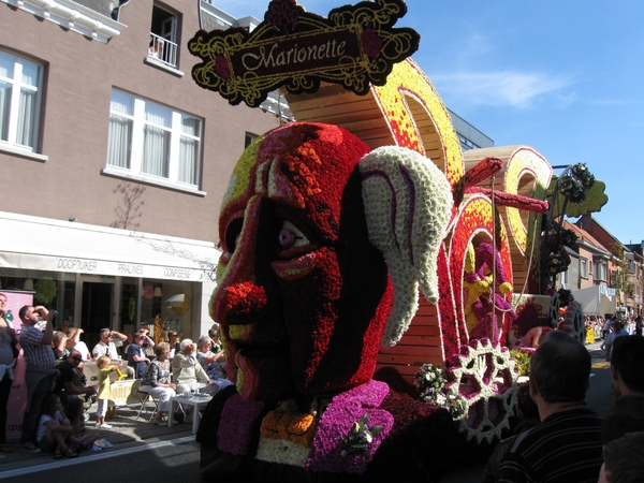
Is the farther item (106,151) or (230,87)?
(106,151)

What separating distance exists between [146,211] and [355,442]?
9.87 m

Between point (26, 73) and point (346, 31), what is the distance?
875 cm

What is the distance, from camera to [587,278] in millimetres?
37656

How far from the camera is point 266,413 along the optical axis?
4.62m

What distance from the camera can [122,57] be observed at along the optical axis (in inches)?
494

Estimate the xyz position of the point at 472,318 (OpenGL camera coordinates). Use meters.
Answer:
(1.55, -0.79, -6.32)

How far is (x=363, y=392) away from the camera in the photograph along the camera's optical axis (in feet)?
14.3

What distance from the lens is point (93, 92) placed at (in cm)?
1193

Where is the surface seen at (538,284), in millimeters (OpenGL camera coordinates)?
(2739, -551, -7773)

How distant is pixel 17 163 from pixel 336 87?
795 cm

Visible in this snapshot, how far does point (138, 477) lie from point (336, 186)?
3396mm

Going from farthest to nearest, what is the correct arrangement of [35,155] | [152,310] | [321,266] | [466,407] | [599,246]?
[599,246] → [152,310] → [35,155] → [466,407] → [321,266]

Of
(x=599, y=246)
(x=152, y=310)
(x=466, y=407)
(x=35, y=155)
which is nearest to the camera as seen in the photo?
(x=466, y=407)

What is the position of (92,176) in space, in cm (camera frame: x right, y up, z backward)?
(-444, 126, -1190)

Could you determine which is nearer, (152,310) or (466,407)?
(466,407)

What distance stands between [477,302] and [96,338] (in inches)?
341

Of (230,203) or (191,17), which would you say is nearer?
(230,203)

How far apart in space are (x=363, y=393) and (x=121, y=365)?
254 inches

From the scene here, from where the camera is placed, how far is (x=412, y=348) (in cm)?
512

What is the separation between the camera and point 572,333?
745 cm

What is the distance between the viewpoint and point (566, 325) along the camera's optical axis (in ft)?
24.0

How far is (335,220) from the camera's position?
4145 mm
